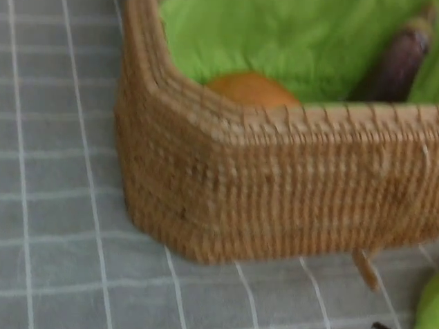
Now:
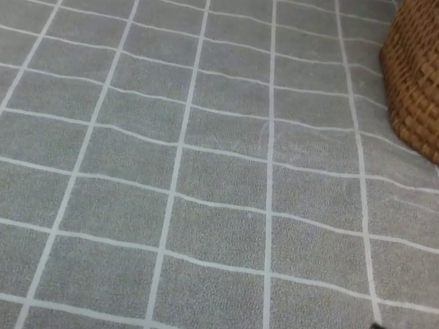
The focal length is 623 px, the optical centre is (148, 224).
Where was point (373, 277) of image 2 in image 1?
out of view
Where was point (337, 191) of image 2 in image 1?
[86, 306]
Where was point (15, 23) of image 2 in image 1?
out of view
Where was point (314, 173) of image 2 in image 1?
[66, 290]
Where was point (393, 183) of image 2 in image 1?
[130, 280]
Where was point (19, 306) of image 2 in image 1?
out of view
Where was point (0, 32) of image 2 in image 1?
out of view
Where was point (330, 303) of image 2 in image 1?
out of view
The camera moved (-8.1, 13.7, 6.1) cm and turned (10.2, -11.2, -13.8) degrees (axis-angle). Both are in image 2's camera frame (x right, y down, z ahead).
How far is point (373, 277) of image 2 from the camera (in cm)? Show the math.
Match in image 1: out of view, so can't triangulate
Depth ≈ 28.8 cm
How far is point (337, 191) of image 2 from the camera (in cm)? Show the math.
Match in image 1: (86, 306)
Lens distortion: small
Without the rotation = (86, 306) rotated by (-10.2, 11.2, 13.8) degrees = (175, 418)
Shift in y = 418 - 191 = 227 px
Pixels from centre = 418 - 224 = 194 px
Depth = (focal length · move down - pixels from centre · move ahead) / shift = (623 · 13.7 - 194 · 6.1) / 227 = (8535.1 - 1183.4) / 227 = 7351.7 / 227 = 32.4 cm
